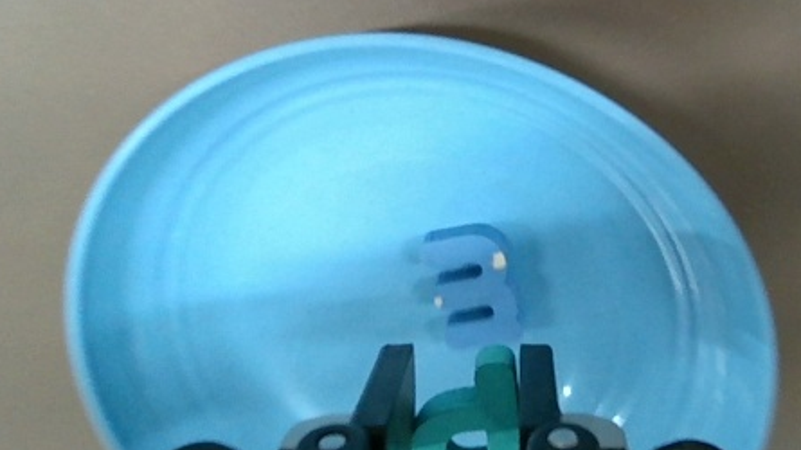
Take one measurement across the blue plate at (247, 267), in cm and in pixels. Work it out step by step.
Actual size ≈ 17.8 cm
Opposite edges: (72, 253), (745, 247)
Size in pixels = √((745 − 72)² + (253 − 247)²) = 673 px
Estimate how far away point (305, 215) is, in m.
0.202
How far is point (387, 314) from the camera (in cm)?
21.0
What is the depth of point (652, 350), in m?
0.204
